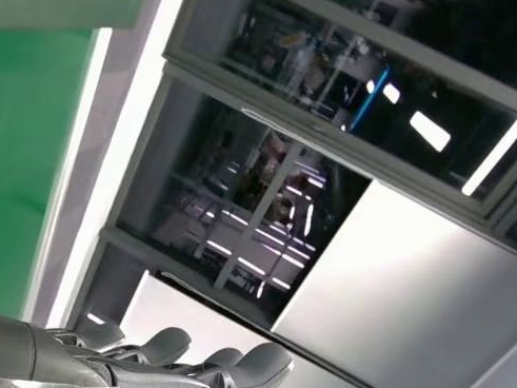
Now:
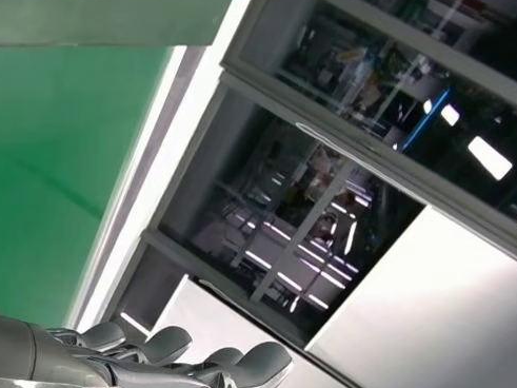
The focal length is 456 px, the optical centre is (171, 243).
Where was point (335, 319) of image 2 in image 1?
[297, 299]
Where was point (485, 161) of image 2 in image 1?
[426, 134]
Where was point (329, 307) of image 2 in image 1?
[290, 287]
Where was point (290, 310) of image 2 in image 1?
[256, 296]
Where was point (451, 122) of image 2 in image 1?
[393, 100]
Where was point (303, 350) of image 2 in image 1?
[269, 331]
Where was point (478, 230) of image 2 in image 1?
[424, 200]
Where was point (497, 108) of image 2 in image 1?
[432, 82]
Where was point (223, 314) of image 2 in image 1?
[187, 305]
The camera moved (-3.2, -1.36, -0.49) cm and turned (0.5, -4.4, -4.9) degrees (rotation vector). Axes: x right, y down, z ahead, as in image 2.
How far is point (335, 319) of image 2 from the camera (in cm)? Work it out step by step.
In image 1: (297, 299)
Lens distortion: small
Without the rotation = (297, 299) rotated by (-0.5, 4.4, 4.9) degrees = (330, 317)
Disparity in x = 330 − 335 = -5 px, too small to triangulate
Depth by eye ≈ 285.6 cm
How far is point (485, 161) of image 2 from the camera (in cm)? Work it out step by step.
In image 1: (426, 134)
Lens distortion: too large to triangulate
Depth by eye ≈ 236.3 cm
